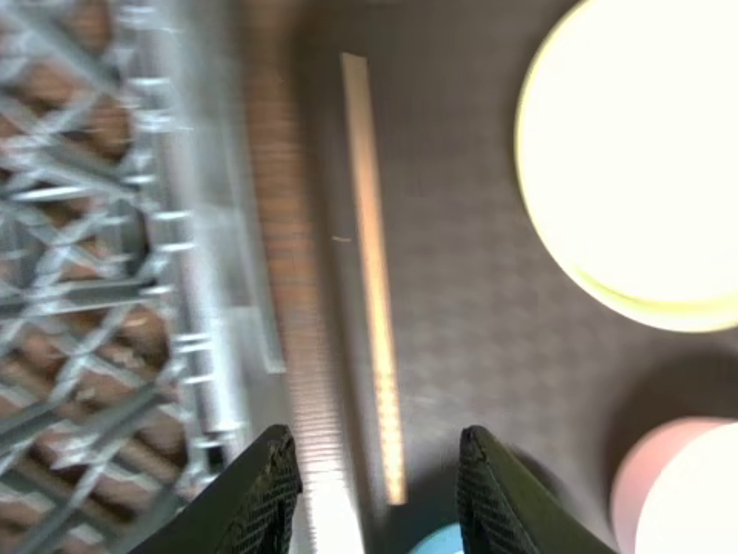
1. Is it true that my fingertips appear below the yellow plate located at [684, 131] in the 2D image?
Yes.
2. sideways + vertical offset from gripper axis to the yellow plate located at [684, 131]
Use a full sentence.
To line the gripper up with the yellow plate located at [684, 131] in its own frame, it should move 17.6 cm right and 2.4 cm up.
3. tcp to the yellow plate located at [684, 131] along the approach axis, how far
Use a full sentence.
The approach depth from the fingertips to the yellow plate located at [684, 131] is about 21.4 cm.
